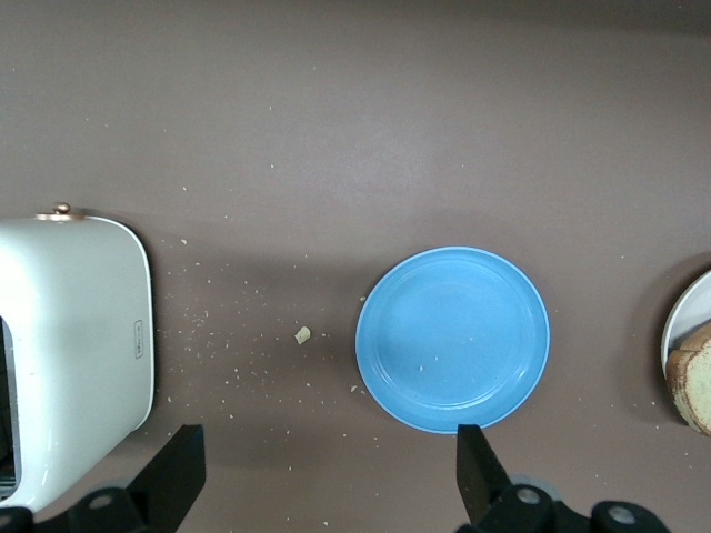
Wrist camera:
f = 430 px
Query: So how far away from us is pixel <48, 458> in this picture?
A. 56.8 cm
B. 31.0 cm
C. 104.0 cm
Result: B
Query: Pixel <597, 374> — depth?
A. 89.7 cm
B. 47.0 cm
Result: B
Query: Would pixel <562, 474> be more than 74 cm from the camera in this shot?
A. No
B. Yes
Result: A
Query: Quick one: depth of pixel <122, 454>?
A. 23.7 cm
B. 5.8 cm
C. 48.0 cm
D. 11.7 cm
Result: C
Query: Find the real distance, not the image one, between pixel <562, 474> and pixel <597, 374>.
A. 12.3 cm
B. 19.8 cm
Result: A
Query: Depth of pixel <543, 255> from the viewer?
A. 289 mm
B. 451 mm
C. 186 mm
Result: B
